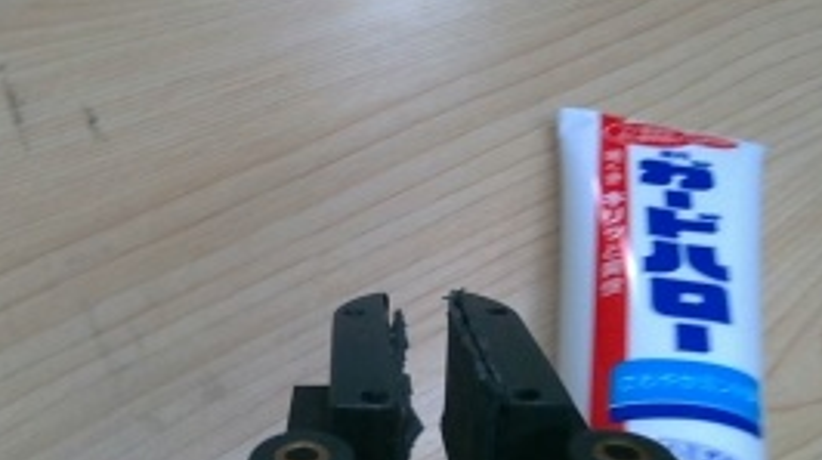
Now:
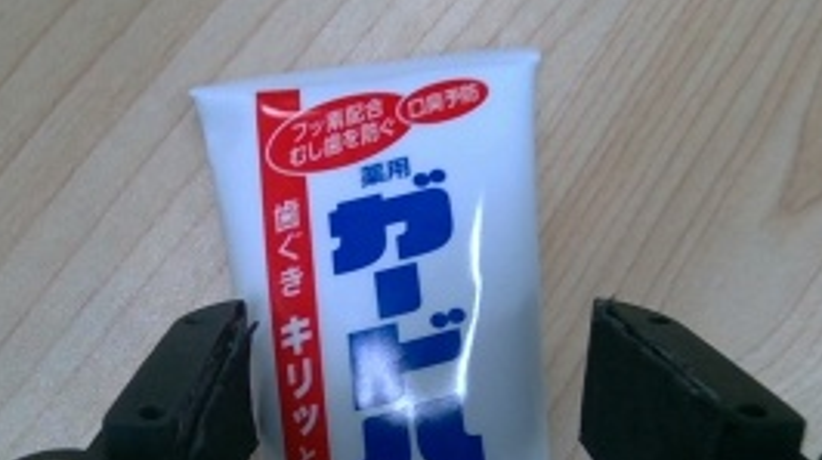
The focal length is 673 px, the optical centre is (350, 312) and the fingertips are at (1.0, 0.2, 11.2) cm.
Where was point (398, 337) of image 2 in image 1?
[675, 215]
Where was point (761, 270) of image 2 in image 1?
out of view
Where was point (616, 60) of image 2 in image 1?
[811, 177]
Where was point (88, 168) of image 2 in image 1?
[472, 135]
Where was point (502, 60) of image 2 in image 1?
[746, 142]
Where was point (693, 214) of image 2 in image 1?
out of view
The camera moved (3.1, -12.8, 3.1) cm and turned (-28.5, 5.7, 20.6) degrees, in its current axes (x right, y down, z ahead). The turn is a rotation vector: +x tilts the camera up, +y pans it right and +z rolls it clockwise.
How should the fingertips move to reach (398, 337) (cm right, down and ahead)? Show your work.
Match in image 1: (675, 215)
Lens distortion: small
Corrected for the turn = (675, 215) rotated by (28.5, -5.7, -20.6) degrees = (538, -304)
Disparity in y = -304 - 337 = -641 px
Pixels from centre = -304 - 312 = -616 px
Depth = (focal length * move down - pixels from centre * move ahead) / disparity = (673 * (-12.8) - (-616) * 3.1) / (-641) = (-8614.4 - (-1909.6)) / (-641) = -6704.8 / (-641) = 10.5 cm
Right of the camera = (x - centre x) * depth / focal length = (398 - 350) * 10.5 / 673 = 0.7 cm
Down from the camera = (y - centre y) * depth / focal length = (337 - 312) * 10.5 / 673 = 0.4 cm
From the fingertips = (right, down, depth) - fingertips = (0.7, 0.4, 10.5) - (1.0, 0.2, 11.2) = (-0.3, 0.2, -0.7) cm
Between the fingers? yes
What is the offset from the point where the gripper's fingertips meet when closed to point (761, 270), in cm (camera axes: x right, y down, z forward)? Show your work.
Match in image 1: out of view, so can't triangulate
Estimated depth ≈ 12.9 cm
Right of the camera = (x - centre x) * depth / focal length = (761 - 350) * 12.9 / 673 = 7.9 cm
Down from the camera = (y - centre y) * depth / focal length = (270 - 312) * 12.9 / 673 = -0.8 cm
From the fingertips = (right, down, depth) - fingertips = (7.9, -0.8, 12.9) - (1.0, 0.2, 11.2) = (6.9, -1.0, 1.7) cm
Between the fingers? no
